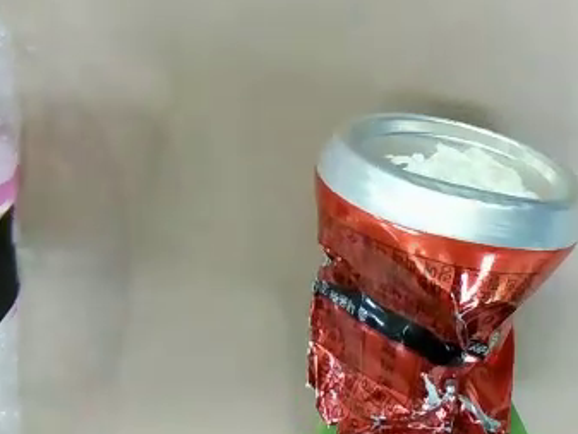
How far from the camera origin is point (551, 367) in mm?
161

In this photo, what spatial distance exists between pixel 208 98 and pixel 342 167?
0.047 meters

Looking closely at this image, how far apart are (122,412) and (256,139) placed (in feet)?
0.306

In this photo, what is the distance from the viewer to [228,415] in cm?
17.5

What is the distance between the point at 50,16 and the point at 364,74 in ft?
0.253

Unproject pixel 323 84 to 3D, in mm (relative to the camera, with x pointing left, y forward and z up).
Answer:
(-7, 141, 30)

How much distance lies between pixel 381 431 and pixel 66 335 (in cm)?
9.8

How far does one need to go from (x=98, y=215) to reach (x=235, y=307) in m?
0.043

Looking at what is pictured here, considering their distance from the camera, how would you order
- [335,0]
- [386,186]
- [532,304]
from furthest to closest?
1. [532,304]
2. [335,0]
3. [386,186]

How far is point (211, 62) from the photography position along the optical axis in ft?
0.462

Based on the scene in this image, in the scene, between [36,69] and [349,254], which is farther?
[36,69]

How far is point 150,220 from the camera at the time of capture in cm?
15.6

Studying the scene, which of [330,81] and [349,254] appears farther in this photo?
[330,81]

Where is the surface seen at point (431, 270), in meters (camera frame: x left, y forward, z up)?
(-0.025, 0.106, -0.009)

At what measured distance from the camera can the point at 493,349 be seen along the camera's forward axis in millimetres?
115

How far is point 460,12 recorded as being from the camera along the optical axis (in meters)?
0.132

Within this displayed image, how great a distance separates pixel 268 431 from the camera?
176mm

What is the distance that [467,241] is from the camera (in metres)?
0.101

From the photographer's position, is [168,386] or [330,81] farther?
[168,386]

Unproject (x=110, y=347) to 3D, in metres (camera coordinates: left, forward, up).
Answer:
(0.051, 0.170, -0.036)

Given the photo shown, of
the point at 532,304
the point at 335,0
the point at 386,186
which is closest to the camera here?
the point at 386,186

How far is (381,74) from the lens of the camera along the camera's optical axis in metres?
0.138

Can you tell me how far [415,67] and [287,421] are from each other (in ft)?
0.343
